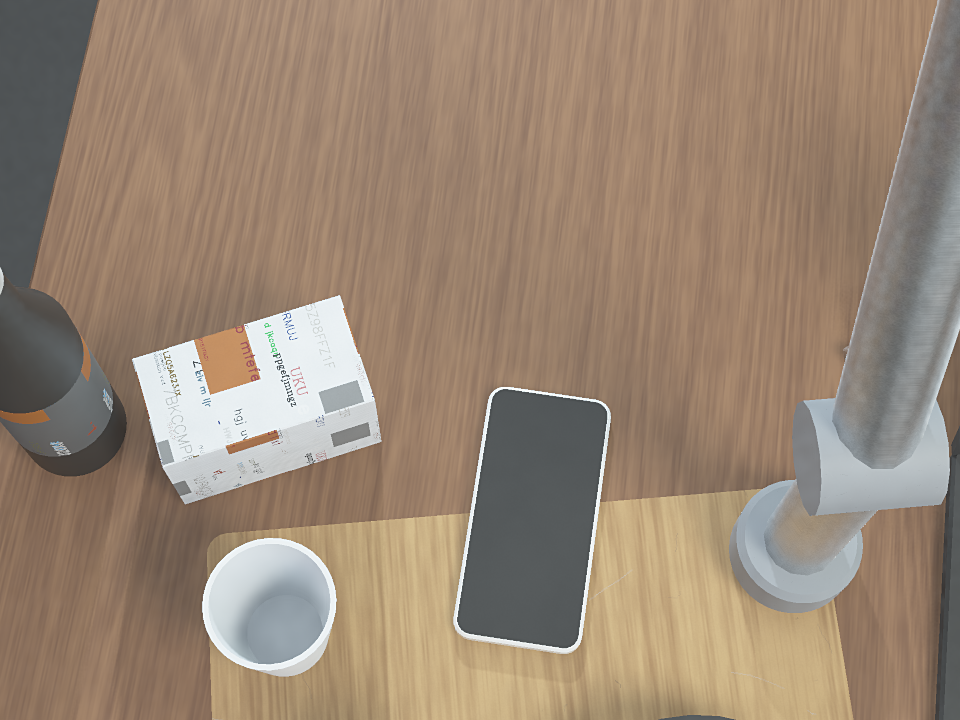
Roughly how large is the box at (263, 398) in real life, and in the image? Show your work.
Real size ≈ 11.7 cm
Endpoints: (153, 433), (363, 368)
Size in pixels = √((363 - 153)² + (433 - 368)²) = 220 px
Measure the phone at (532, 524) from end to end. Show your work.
Real size ≈ 14.8 cm
Endpoints: (514, 646), (553, 394)
Size in pixels = √((553 - 514)² + (646 - 394)²) = 255 px
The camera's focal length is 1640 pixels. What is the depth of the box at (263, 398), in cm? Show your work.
Depth = focal length × real size / size in pixels = 1640 × 11.7 / 220 = 87.2 cm
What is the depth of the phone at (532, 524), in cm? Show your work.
Depth = focal length × real size / size in pixels = 1640 × 14.8 / 255 = 95.2 cm
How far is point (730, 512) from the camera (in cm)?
94.0
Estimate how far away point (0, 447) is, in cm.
95.0
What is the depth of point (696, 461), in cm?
95.0
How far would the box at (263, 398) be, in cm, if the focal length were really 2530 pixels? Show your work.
Depth = focal length × real size / size in pixels = 2530 × 11.7 / 220 = 134.6 cm
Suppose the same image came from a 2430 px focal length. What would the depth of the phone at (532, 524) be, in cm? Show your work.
Depth = focal length × real size / size in pixels = 2430 × 14.8 / 255 = 141.0 cm
